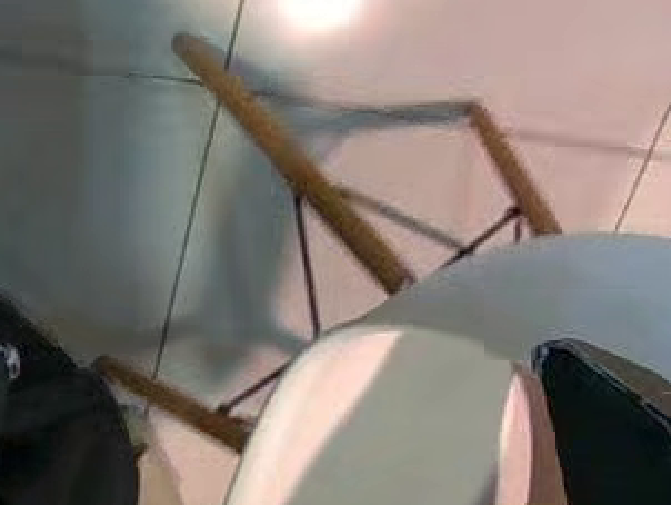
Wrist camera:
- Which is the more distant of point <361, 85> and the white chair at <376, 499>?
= point <361, 85>
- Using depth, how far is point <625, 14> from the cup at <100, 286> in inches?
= Not in this picture.
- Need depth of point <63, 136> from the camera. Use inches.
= 31.7
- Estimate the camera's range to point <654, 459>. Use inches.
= 3.3
